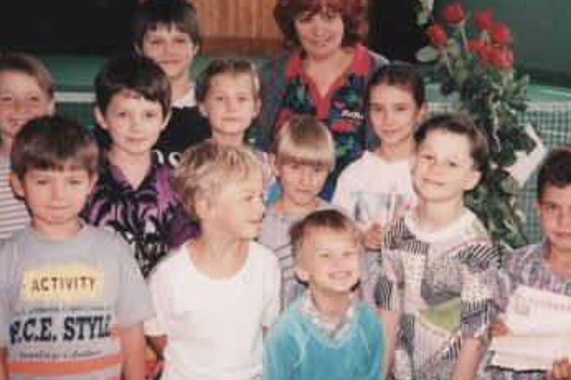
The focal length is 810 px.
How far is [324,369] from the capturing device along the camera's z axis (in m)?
2.64

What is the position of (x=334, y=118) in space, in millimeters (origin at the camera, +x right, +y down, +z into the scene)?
(233, -342, 3855)

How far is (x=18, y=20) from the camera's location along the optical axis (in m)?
22.3

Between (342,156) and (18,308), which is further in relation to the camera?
(342,156)

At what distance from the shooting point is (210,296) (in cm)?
269

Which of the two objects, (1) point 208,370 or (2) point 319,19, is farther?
(2) point 319,19

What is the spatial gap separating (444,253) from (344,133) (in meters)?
1.20

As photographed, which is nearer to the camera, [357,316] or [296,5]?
[357,316]

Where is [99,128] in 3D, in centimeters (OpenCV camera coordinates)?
(-74, -25, 331)

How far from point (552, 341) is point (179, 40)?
79.1 inches

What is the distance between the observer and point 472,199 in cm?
380

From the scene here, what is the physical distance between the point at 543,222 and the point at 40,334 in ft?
5.62

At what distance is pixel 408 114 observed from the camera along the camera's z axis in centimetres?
328

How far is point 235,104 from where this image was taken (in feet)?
11.1

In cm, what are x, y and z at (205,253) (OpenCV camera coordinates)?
(-27, 21, 275)

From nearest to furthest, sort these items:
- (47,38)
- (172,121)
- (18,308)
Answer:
(18,308) → (172,121) → (47,38)

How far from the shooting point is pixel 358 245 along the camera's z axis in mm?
2663

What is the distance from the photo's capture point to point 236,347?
2.72 meters

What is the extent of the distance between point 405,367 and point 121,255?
1.07m

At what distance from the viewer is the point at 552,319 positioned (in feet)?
8.60

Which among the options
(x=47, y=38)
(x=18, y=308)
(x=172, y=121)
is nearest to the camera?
(x=18, y=308)

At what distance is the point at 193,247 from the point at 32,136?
25.0 inches

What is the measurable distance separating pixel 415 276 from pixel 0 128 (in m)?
1.84
